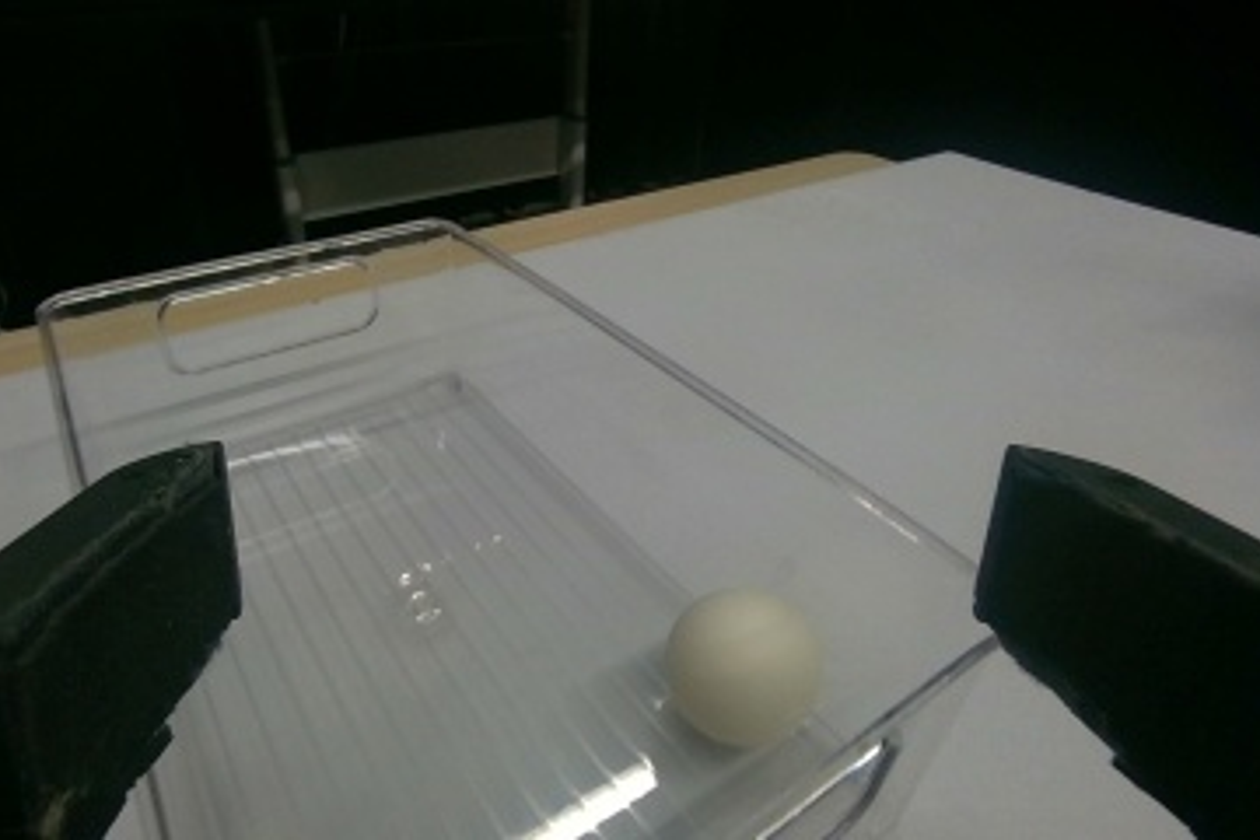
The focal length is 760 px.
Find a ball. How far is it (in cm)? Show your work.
Position in the image: (743, 666)
Edges: (743, 589), (743, 747)
Apparent span = 747 - 589 = 158 px
Physical span ≈ 4.0 cm
Distance from the camera = focal length * physical span / apparent span = 760 * 4.0 / 158 = 19.2 cm
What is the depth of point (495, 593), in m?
0.254
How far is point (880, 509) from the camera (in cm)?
17.8
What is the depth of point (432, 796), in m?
0.197
